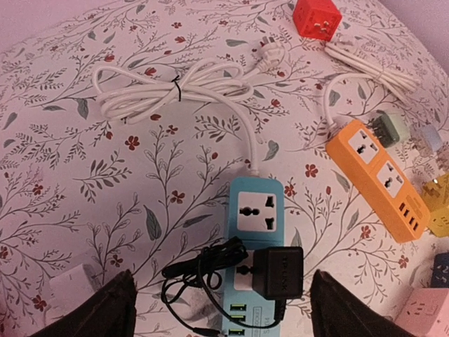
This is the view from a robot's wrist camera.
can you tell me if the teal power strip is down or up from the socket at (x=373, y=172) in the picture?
down
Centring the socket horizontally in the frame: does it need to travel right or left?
left
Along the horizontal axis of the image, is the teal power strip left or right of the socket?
left
